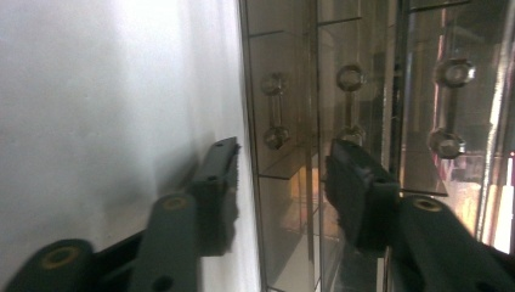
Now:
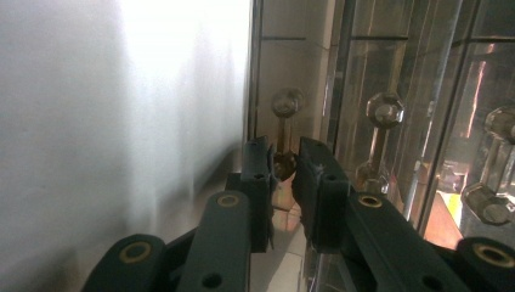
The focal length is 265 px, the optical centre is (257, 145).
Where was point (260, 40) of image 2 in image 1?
[248, 38]
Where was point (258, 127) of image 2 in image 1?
[255, 108]
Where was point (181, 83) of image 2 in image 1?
[183, 70]
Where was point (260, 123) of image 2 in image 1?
[255, 105]
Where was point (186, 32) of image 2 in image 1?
[183, 33]
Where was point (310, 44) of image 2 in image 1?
[286, 34]
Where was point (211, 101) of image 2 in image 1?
[209, 86]
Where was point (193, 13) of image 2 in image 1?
[188, 19]
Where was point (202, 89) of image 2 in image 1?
[200, 76]
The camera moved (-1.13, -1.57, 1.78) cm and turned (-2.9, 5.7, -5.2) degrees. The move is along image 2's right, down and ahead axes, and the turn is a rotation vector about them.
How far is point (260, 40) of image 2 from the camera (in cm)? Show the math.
Same point in image 1: (248, 38)
Lens distortion: small
With the camera's turn undone = (248, 38) rotated by (2.9, -5.7, 5.2) degrees = (232, 20)
Disparity in x = 232 - 260 = -28 px
Pixels from centre = 232 - 257 = -25 px
Depth = (focal length · move right - pixels from centre · move ahead) / disparity = (265 · (-1.13) - (-25) · 1.78) / (-28) = (-299.45 - (-44.5)) / (-28) = -254.95 / (-28) = 9.1 cm
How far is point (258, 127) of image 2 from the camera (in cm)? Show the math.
Same point in image 1: (255, 108)
Lens distortion: small
With the camera's turn undone = (255, 108) rotated by (2.9, -5.7, 5.2) degrees = (232, 93)
Disparity in y = 93 - 127 = -34 px
Pixels from centre = 93 - 145 = -52 px
Depth = (focal length · move down - pixels from centre · move ahead) / disparity = (265 · (-1.57) - (-52) · 1.78) / (-34) = (-416.05 - (-92.56)) / (-34) = -323.49 / (-34) = 9.5 cm
